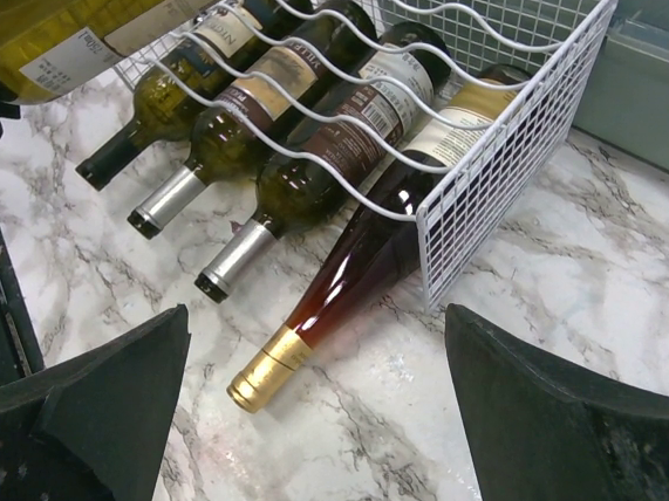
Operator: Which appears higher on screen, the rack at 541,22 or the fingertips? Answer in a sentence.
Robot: In the image, the rack at 541,22 appears higher than the fingertips.
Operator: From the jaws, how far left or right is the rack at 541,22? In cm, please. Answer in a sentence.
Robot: To line the gripper up with the rack, it needs to move 15.6 centimeters right.
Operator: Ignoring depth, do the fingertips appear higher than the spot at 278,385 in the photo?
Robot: Yes.
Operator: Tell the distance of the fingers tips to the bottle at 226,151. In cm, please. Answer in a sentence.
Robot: The bottle at 226,151 lies roughly 28.6 centimeters from the fingertips.
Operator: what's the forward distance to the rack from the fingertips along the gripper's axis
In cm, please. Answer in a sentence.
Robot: Moving straight along its axis, the tool tip reaches the level of the rack after 25.5 centimeters.
